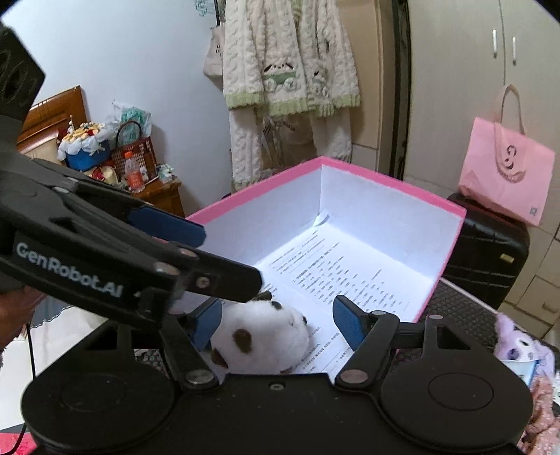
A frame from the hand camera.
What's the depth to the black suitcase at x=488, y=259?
61.5cm.

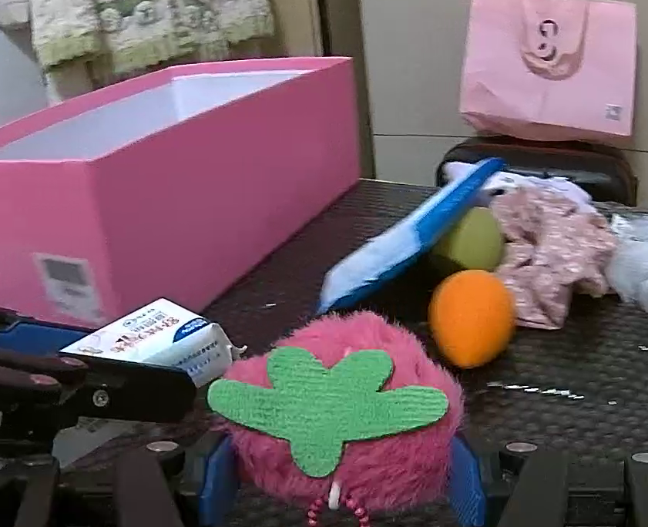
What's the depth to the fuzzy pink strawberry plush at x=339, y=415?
12.1cm.

